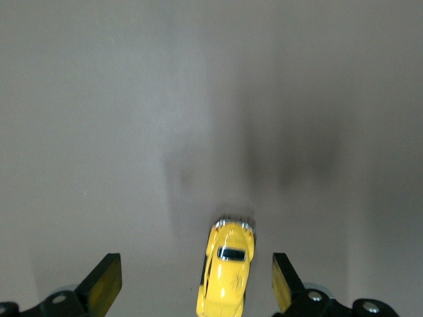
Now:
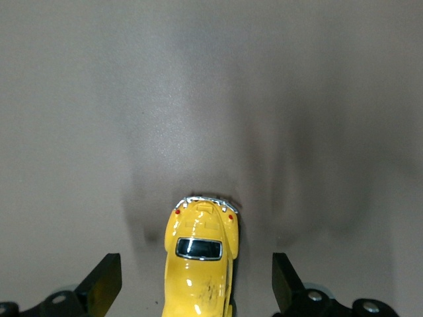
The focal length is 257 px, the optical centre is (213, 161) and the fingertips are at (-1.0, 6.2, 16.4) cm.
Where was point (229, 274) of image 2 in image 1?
[247, 271]
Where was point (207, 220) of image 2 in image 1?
[235, 236]
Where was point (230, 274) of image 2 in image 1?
[248, 271]
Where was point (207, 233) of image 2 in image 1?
[236, 244]
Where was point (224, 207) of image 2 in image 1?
[246, 228]
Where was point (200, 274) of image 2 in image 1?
[231, 270]
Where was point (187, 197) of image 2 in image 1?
[221, 219]
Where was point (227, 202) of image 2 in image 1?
[247, 222]
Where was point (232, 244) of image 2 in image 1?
[250, 251]
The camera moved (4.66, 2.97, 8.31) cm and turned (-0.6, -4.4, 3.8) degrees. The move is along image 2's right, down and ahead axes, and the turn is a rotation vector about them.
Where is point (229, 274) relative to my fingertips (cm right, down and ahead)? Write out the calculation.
In image 1: (247, 271)
Lens distortion: small
Corrected for the turn = (247, 271) rotated by (0.6, 4.4, -3.8) degrees = (274, 266)
Shift in x = 274 - 229 = 45 px
Pixels from centre = 274 - 213 = 61 px
Depth = (focal length * move right - pixels from centre * move ahead) / shift = (257 * 4.66 - 61 * 8.31) / 45 = (1197.62 - 506.91) / 45 = 690.71 / 45 = 15.3 cm
Right of the camera = (x - centre x) * depth / focal length = (229 - 213) * 15.3 / 257 = 1.0 cm
Down from the camera = (y - centre y) * depth / focal length = (274 - 161) * 15.3 / 257 = 6.7 cm
From the fingertips = (right, down, depth) - fingertips = (1.0, 6.7, 15.3) - (-1.0, 6.2, 16.4) = (2.0, 0.5, -1.1) cm
Between the fingers? yes
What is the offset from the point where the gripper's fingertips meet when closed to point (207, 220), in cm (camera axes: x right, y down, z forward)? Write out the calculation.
In image 1: (235, 236)
Lens distortion: small
Corrected for the turn = (235, 236) rotated by (0.6, 4.4, -3.8) degrees = (260, 232)
Shift in x = 260 - 207 = 53 px
Pixels from centre = 260 - 213 = 47 px
Depth = (focal length * move right - pixels from centre * move ahead) / shift = (257 * 4.66 - 47 * 8.31) / 53 = (1197.62 - 390.57) / 53 = 807.05 / 53 = 15.2 cm
Right of the camera = (x - centre x) * depth / focal length = (207 - 213) * 15.2 / 257 = -0.4 cm
Down from the camera = (y - centre y) * depth / focal length = (220 - 161) * 15.2 / 257 = 3.5 cm
From the fingertips = (right, down, depth) - fingertips = (-0.4, 3.5, 15.2) - (-1.0, 6.2, 16.4) = (0.6, -2.7, -1.2) cm
Between the fingers? no
